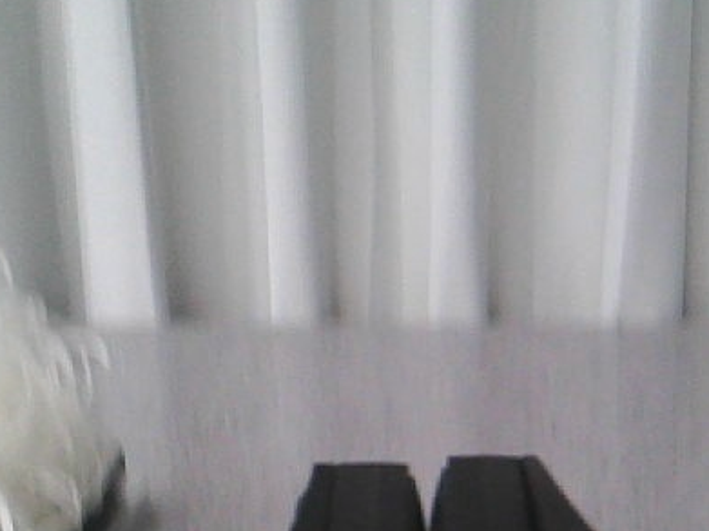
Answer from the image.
**Question:** I'd like the distance from the camera to the spot at pixel x=283, y=486.
A: 13.4 centimeters
B: 20.1 centimeters
C: 45.0 centimeters
D: 30.1 centimeters
**Answer:** C

**Question:** How far from the camera would you say the spot at pixel x=66, y=77 is?
A: 41.8 centimeters
B: 73.9 centimeters
**Answer:** B

**Question:** How far does the spot at pixel x=191, y=69 sit from the spot at pixel x=495, y=57?
A: 24.4 centimeters
B: 45.1 centimeters
C: 83.4 centimeters
D: 154.0 centimeters
**Answer:** A

**Question:** camera to the spot at pixel x=191, y=69 distance pls
A: 73.4 centimeters
B: 38.7 centimeters
**Answer:** A

**Question:** Estimate how far from the lens the spot at pixel x=97, y=287 is.
A: 76.4 centimeters
B: 43.4 centimeters
C: 134.5 centimeters
**Answer:** A

**Question:** What's the distance from my viewpoint to the spot at pixel x=294, y=203?
A: 72.5 centimeters
B: 116.9 centimeters
**Answer:** A

